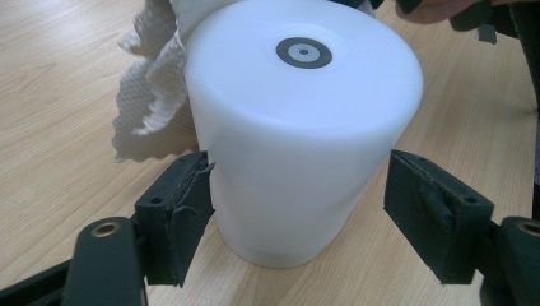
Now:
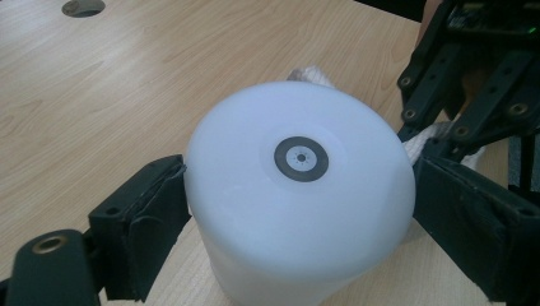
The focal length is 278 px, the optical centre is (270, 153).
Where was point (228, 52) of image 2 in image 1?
hidden
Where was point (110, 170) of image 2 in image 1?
[111, 129]
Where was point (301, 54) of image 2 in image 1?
hidden
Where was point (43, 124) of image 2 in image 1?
[54, 84]
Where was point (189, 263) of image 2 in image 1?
hidden
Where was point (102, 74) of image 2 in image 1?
[116, 44]
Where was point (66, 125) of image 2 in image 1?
[75, 86]
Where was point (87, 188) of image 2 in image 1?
[87, 144]
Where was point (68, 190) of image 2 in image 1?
[68, 145]
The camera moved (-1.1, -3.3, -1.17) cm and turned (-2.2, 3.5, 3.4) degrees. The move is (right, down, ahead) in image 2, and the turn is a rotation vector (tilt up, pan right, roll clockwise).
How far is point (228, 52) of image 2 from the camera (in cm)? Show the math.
Match in image 1: hidden, so can't triangulate
Depth by eye ~ 32.2 cm
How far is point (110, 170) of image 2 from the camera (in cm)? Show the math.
Match in image 1: (111, 129)
Lens distortion: small
Without the rotation = (111, 129) rotated by (2.2, -3.5, -3.4) degrees = (85, 127)
Shift in y = 127 - 170 = -43 px
Pixels from centre = 127 - 153 = -26 px
Depth = (focal length * move down - pixels from centre * move ahead) / shift = (278 * (-3.3) - (-26) * (-1.17)) / (-43) = (-917.4 - 30.42) / (-43) = -947.82 / (-43) = 22.0 cm
